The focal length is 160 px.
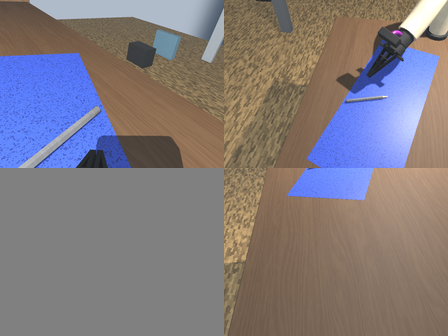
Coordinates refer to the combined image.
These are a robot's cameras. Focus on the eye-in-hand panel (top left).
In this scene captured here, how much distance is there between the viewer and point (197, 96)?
1.861 m

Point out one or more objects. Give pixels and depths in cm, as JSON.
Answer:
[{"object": "pencil", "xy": [59, 139], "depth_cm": 16.7}]

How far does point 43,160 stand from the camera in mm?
157

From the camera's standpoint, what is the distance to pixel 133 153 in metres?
0.174

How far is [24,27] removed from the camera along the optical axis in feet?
1.719

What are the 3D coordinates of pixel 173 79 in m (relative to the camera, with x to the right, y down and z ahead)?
(0.851, -0.060, 2.150)

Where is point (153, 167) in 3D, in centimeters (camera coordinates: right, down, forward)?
(4.3, 8.6, 16.3)

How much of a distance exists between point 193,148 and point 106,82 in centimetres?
17.0

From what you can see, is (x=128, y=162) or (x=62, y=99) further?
(x=62, y=99)

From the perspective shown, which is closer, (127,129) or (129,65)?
(127,129)

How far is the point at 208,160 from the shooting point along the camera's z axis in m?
0.176

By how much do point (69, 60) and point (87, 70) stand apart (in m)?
0.055

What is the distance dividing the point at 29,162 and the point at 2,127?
7.0 centimetres

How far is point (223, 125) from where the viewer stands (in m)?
0.225

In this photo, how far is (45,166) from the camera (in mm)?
152

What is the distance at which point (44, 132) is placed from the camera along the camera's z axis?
7.27 inches

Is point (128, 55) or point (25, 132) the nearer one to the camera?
point (25, 132)

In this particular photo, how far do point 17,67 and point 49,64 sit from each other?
0.059 m
